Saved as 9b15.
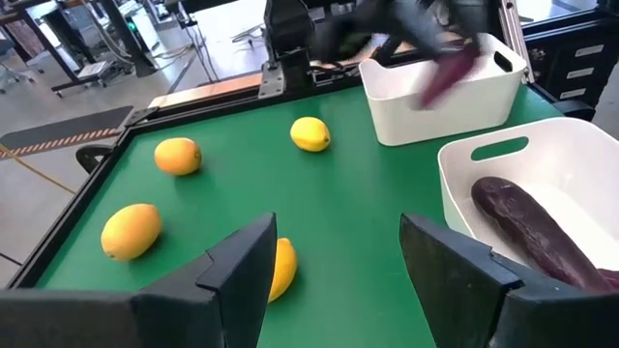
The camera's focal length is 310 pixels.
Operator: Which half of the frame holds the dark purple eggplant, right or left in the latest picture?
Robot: right
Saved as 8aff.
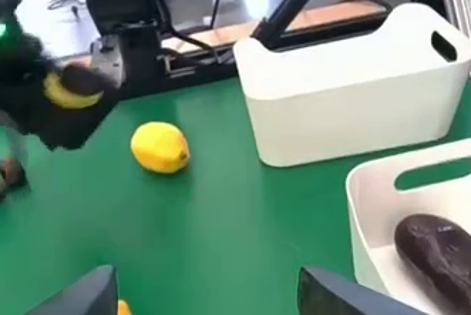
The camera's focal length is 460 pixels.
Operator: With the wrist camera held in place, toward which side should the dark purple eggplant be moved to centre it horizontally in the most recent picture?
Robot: left
